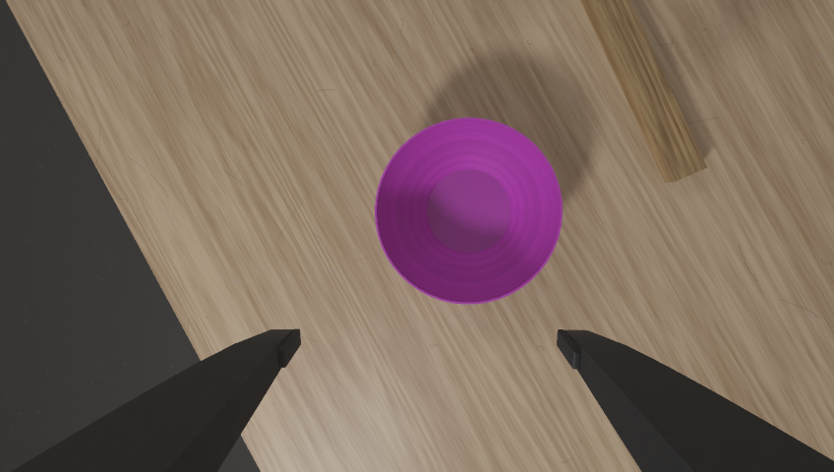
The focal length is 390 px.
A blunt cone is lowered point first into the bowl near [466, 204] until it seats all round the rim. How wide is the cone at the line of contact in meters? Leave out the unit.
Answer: 0.095
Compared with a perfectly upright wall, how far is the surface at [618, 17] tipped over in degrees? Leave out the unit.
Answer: 90
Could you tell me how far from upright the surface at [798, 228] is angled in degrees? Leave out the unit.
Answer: 90
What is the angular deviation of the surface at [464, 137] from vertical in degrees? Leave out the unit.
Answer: 32
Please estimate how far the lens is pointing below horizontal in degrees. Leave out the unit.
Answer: 79
